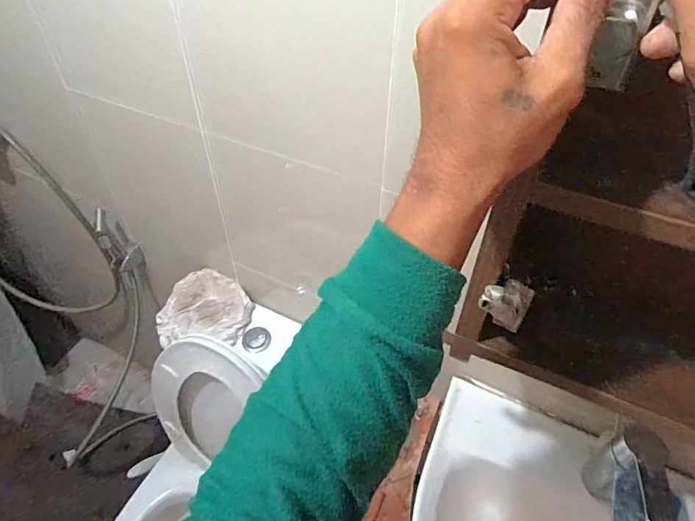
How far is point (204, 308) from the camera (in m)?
0.875
